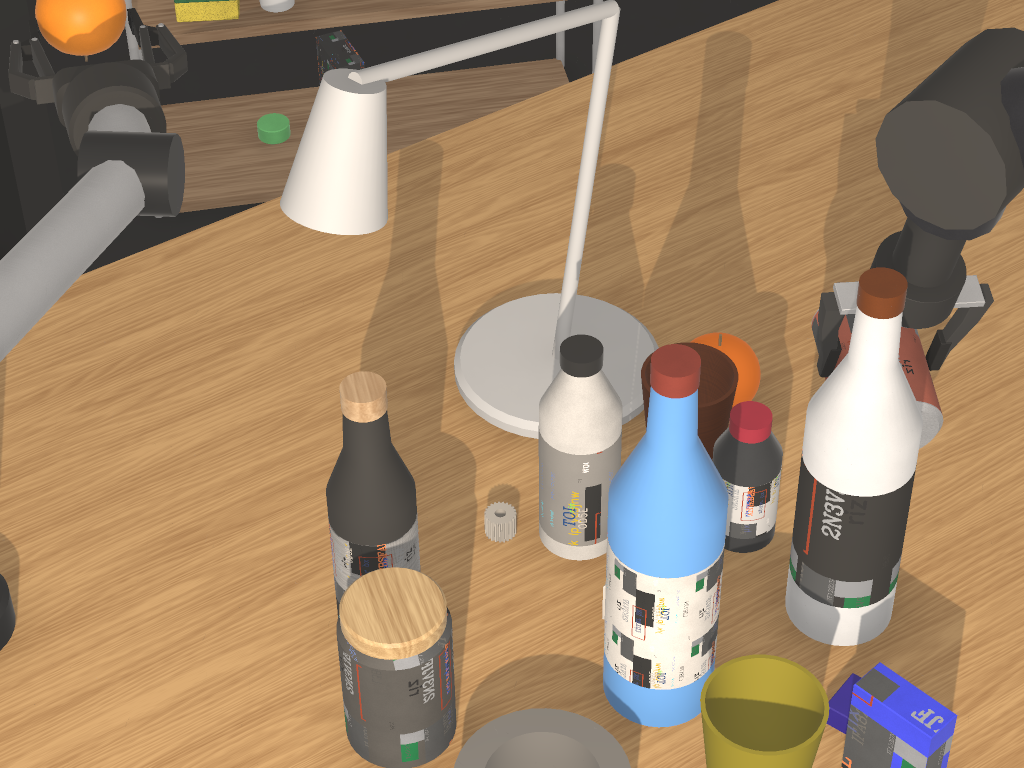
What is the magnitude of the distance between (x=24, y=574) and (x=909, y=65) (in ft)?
3.195

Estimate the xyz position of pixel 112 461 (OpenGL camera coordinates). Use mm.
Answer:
(-307, -60, -1662)

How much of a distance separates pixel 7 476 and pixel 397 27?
6.441ft

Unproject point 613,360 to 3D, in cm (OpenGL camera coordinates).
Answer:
(8.1, 1.9, -171.5)

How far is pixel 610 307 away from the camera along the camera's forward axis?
5.782 ft

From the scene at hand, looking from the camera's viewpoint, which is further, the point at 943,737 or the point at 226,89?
the point at 226,89

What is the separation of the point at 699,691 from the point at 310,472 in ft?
1.208

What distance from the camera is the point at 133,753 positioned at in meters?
1.456

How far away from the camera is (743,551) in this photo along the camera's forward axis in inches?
62.37

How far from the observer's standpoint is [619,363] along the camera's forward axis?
1712 millimetres

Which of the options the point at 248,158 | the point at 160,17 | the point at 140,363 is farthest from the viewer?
the point at 248,158

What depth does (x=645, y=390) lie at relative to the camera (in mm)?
1565

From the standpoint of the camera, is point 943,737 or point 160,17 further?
point 160,17

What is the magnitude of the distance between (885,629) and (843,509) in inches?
5.64

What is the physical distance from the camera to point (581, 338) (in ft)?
4.883

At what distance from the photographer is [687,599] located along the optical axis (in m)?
1.383

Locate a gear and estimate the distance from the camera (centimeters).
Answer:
(500, 522), 158.4 centimeters

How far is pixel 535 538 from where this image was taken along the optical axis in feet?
5.243
